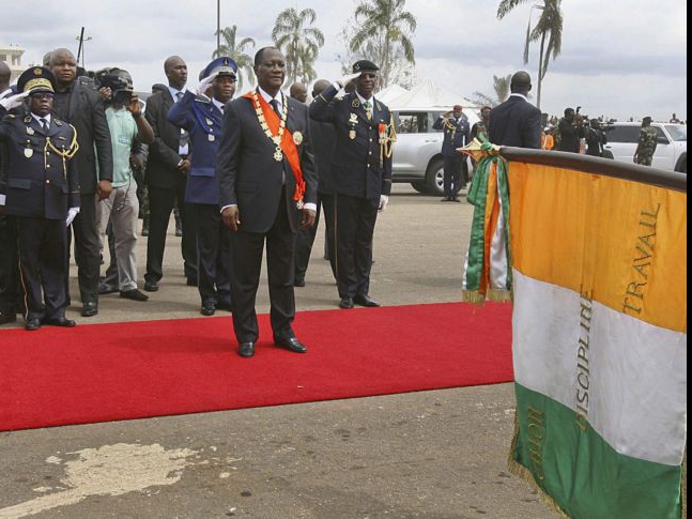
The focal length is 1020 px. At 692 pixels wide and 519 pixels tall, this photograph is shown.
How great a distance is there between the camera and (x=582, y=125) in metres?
20.5

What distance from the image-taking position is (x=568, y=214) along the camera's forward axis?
3.11 meters

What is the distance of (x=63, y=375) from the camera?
19.4 feet

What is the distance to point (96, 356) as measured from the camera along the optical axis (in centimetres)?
639

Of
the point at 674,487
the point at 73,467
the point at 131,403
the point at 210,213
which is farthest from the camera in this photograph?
the point at 210,213

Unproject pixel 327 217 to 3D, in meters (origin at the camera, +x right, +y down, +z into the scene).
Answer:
(-0.16, -0.37, 9.11)

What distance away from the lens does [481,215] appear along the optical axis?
365 centimetres

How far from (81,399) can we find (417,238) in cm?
865

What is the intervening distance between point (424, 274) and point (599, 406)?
7.30 meters

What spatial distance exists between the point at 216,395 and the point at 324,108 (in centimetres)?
306

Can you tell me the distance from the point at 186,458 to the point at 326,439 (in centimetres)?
69

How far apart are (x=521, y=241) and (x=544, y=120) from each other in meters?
29.4

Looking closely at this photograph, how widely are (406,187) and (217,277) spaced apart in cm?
1706

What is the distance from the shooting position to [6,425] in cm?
496

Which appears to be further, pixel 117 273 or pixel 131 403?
pixel 117 273

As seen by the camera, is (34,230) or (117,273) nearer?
(34,230)

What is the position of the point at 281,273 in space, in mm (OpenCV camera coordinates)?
(-414, 90, 6565)

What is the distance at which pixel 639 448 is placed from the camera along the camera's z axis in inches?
107

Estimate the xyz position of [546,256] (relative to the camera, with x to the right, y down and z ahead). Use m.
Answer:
(0.64, -0.01, 3.27)

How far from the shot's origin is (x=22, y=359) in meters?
6.31

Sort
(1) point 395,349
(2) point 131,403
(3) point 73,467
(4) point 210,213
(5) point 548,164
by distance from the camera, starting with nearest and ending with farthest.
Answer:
(5) point 548,164 → (3) point 73,467 → (2) point 131,403 → (1) point 395,349 → (4) point 210,213

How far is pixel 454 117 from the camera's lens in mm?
19916

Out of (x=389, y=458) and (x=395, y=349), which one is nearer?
(x=389, y=458)
